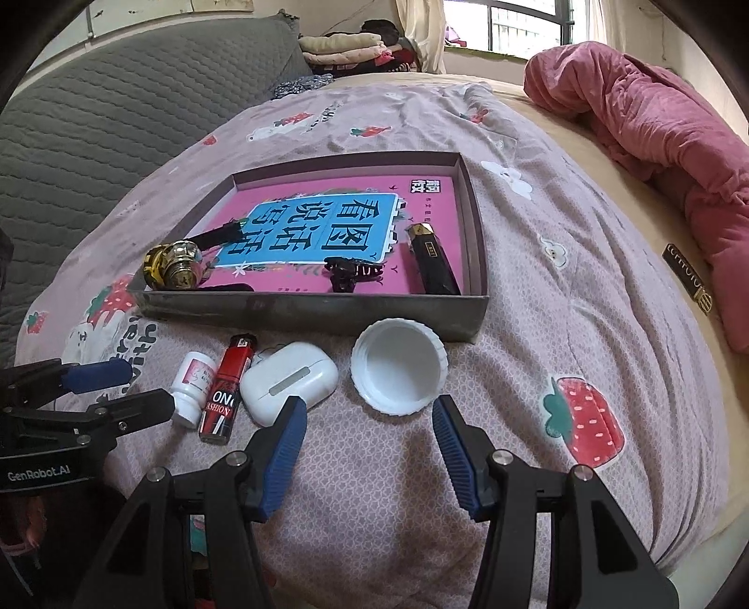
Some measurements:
Since the small white bottle won't move, the black hair clip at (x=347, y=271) must go to the left in the image to meet it.
To reach the white lid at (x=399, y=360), the small white bottle would have to move horizontally in the image, toward the right.
In this shot, the vertical image direction of the small white bottle with respect to the black hair clip is down.
